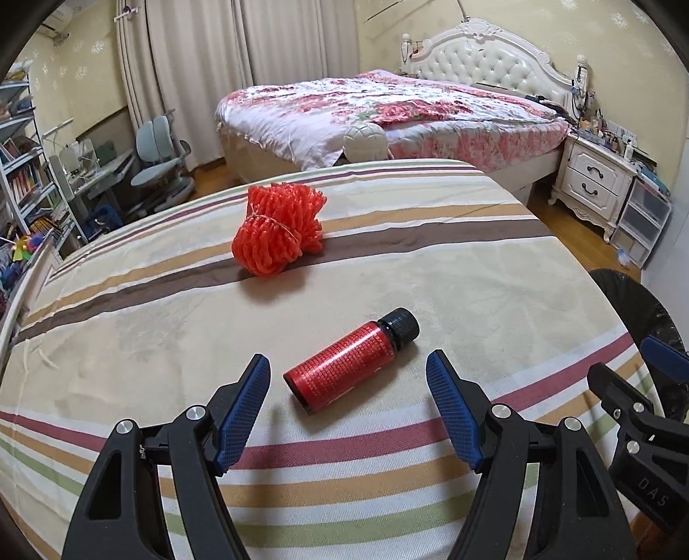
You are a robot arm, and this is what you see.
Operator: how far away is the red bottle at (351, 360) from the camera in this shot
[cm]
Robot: 11.8cm.
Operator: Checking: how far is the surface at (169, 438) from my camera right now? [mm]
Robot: 56mm.
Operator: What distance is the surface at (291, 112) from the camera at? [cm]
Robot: 72.8cm.
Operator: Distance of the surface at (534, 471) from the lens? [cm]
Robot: 8.0cm.
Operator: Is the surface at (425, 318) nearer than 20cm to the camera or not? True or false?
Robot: True.
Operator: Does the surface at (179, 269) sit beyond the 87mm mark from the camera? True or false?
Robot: True.
